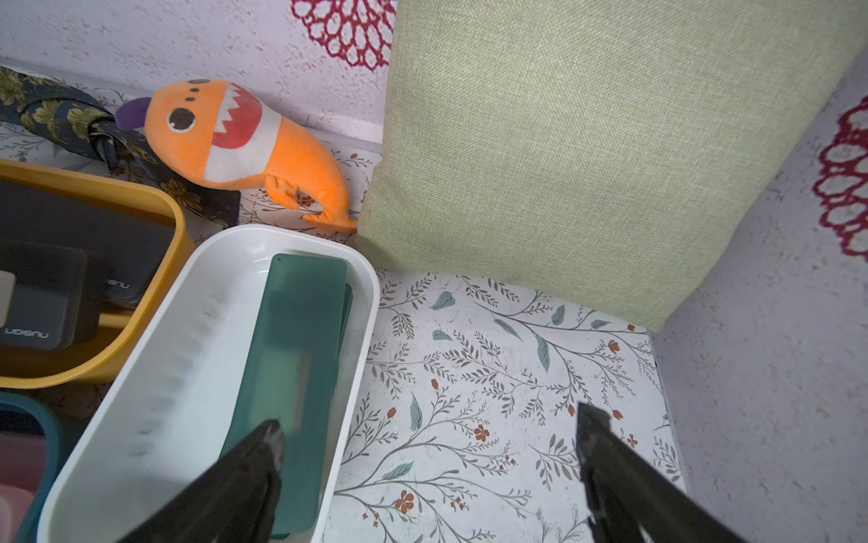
### how far r the fingers from the yellow tub at pixel <88, 363>
a) 26 centimeters
b) 54 centimeters
c) 13 centimeters
d) 111 centimeters
a

### how far r the fingers from the pale green cushion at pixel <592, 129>
a) 24 centimeters
b) 68 centimeters
c) 41 centimeters
a

### how far r the fingers from the white tub at pixel <155, 434>
a) 13 centimeters
b) 28 centimeters
b

